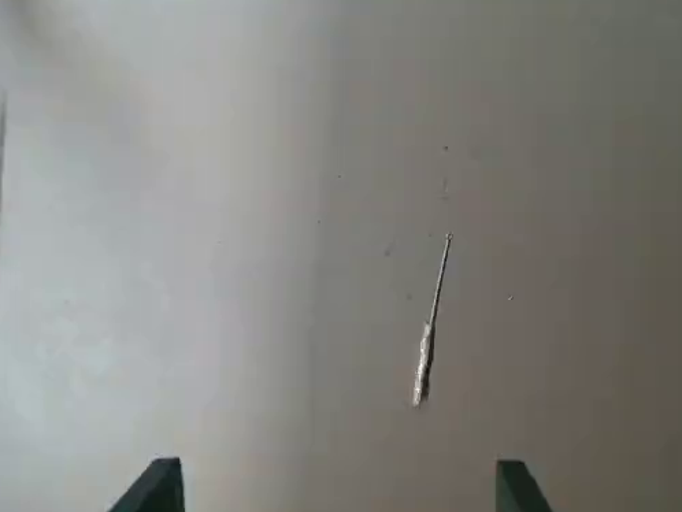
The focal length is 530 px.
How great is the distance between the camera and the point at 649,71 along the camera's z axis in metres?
0.56

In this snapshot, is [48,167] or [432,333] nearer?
[432,333]

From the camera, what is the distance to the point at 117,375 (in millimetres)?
632

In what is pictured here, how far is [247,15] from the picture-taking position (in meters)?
0.61

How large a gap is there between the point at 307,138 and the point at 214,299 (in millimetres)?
212

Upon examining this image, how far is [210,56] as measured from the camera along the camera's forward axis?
0.62m

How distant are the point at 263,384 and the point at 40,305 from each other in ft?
0.92

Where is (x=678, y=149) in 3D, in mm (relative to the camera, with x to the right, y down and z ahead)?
(369, -117, 561)

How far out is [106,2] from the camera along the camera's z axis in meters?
0.63

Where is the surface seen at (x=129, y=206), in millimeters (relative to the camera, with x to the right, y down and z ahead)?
(-243, -57, 628)

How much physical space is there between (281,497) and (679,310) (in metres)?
0.50

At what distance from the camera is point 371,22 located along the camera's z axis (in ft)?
1.96

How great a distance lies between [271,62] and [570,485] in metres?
0.59

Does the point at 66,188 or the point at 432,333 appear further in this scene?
the point at 66,188

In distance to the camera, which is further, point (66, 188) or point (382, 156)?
point (66, 188)

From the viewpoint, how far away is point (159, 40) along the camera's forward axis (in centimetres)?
62.2

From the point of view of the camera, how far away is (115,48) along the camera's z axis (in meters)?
0.63

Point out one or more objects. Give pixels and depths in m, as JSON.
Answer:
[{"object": "brush", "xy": [425, 356], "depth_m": 0.594}]
